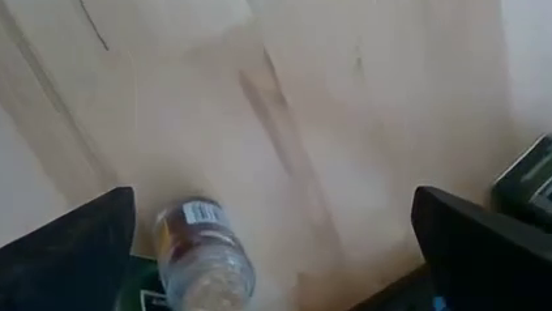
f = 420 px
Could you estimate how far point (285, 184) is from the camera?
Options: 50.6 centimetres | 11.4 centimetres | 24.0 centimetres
24.0 centimetres

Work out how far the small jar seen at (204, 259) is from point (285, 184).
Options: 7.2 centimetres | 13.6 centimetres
7.2 centimetres

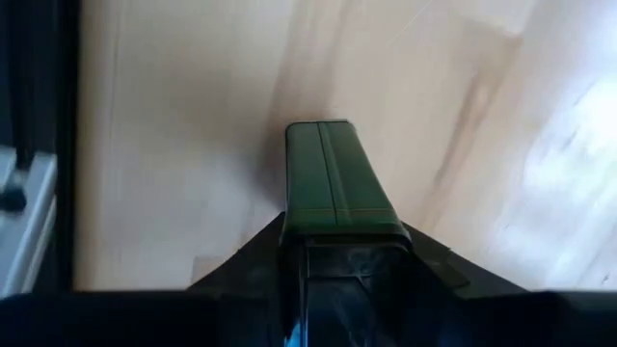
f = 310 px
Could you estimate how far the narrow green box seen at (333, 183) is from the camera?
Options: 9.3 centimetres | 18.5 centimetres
9.3 centimetres

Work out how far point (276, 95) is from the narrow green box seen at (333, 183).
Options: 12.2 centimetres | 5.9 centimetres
5.9 centimetres

